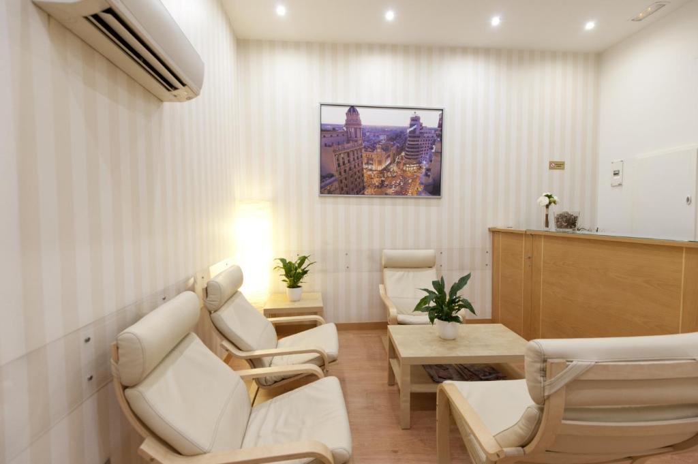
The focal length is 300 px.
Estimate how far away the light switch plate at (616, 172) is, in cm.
365.0
